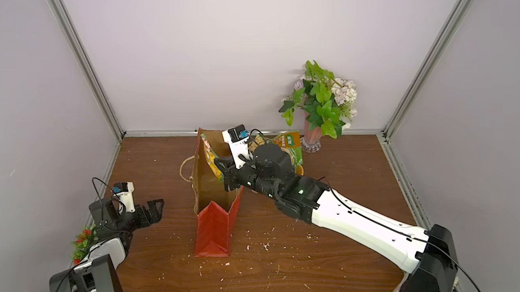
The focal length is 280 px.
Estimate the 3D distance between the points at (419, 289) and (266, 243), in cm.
51.5
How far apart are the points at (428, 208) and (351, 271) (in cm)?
43.4
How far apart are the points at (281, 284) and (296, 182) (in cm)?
41.6
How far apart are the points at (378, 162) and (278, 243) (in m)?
0.560
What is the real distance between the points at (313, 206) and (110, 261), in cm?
37.0
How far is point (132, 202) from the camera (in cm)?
82.0
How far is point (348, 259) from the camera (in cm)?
88.8
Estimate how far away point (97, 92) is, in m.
1.073
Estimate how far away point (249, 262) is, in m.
0.883
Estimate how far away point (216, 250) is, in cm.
86.3
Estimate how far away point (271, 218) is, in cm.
97.6
